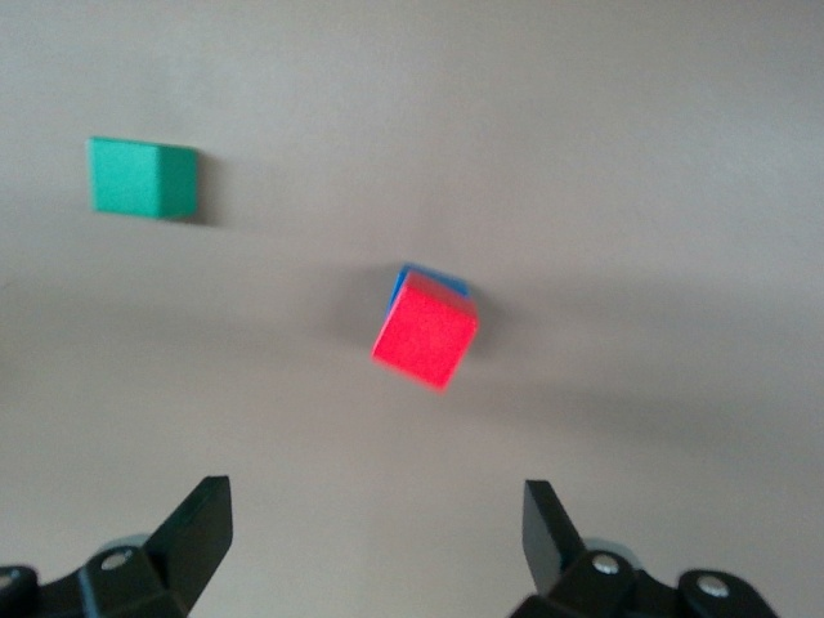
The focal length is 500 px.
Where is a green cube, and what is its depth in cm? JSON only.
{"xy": [143, 178], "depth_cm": 32.1}
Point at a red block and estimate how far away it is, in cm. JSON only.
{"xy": [425, 332], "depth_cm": 30.2}
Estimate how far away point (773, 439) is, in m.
0.374
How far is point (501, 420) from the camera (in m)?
0.388
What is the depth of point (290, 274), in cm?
37.4
